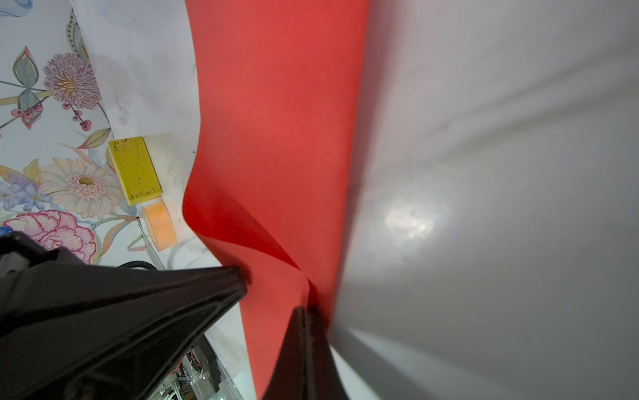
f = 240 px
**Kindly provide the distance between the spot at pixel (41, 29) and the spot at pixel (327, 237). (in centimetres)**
62.0

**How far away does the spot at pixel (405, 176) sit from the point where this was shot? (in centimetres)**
5.3

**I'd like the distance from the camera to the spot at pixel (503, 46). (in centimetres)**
3.6

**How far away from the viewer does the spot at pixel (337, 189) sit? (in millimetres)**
65

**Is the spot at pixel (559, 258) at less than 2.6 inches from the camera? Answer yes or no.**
Yes.

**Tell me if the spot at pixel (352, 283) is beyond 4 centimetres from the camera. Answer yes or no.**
Yes.

